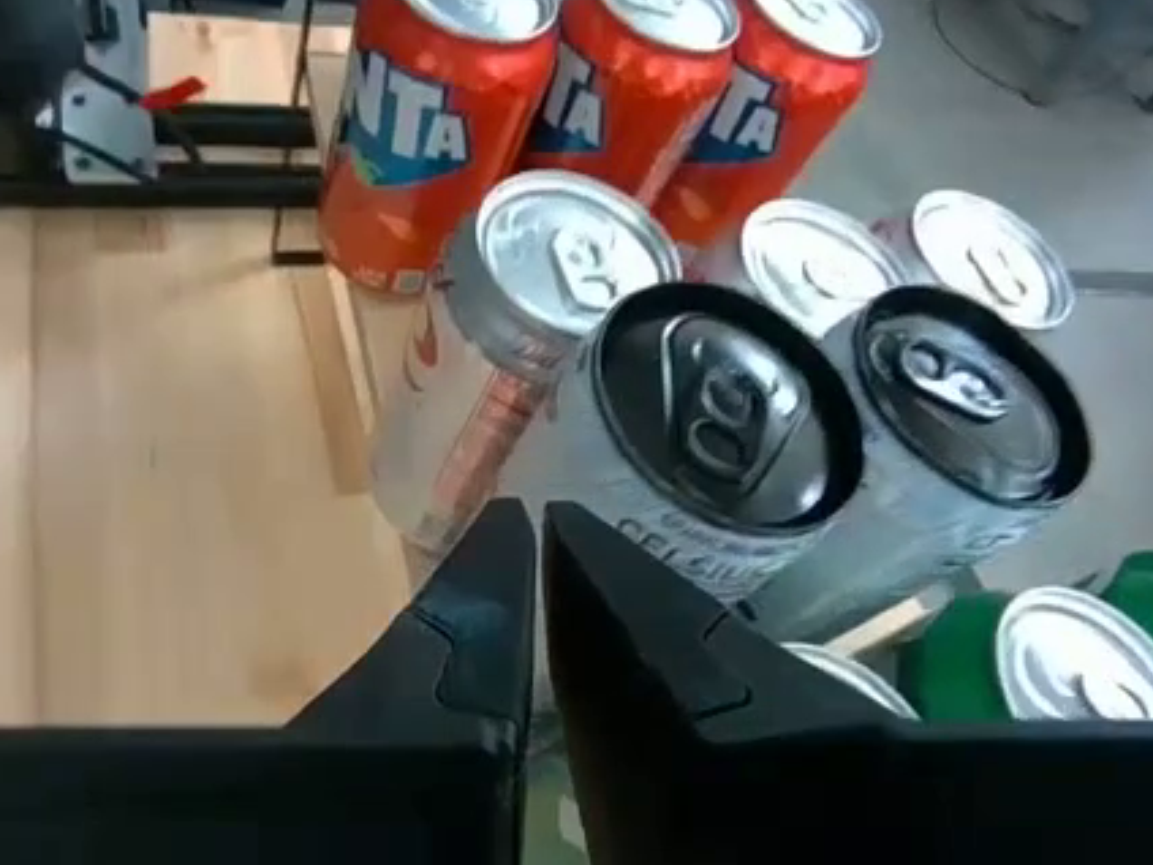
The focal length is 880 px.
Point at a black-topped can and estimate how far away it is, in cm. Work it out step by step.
Position in the image: (974, 420)
Endpoints: (827, 335), (948, 572)
Apparent span = √((948 - 827)² + (572 - 335)²) = 266 px
True span ≈ 5.4 cm
Distance = focal length × true span / apparent span = 880 × 5.4 / 266 = 17.9 cm
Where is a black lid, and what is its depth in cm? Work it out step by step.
Position in the image: (727, 406)
Endpoints: (622, 302), (831, 512)
Apparent span = √((831 - 622)² + (512 - 302)²) = 296 px
True span ≈ 5.2 cm
Distance = focal length × true span / apparent span = 880 × 5.2 / 296 = 15.5 cm
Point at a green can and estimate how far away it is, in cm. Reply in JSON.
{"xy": [1029, 656], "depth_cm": 18.6}
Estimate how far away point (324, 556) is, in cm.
44.0
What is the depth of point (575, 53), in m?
0.294
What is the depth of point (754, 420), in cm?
15.7
